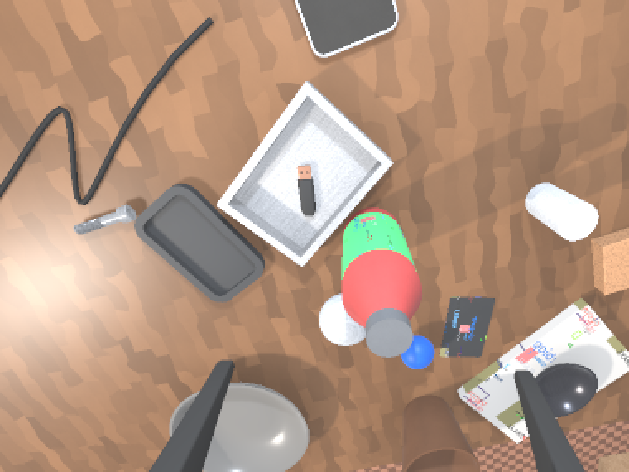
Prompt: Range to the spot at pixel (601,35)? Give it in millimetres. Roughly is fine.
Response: 328

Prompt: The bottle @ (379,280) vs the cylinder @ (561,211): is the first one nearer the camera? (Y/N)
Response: Y

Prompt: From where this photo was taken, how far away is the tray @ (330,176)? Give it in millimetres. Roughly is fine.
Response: 389

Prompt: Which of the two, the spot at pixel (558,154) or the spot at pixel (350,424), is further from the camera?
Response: spot at pixel (350,424)

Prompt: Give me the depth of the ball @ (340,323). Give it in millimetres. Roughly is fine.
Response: 386

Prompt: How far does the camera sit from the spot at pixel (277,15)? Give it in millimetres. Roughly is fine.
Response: 352

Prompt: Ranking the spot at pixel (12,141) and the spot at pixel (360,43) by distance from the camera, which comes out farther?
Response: spot at pixel (12,141)

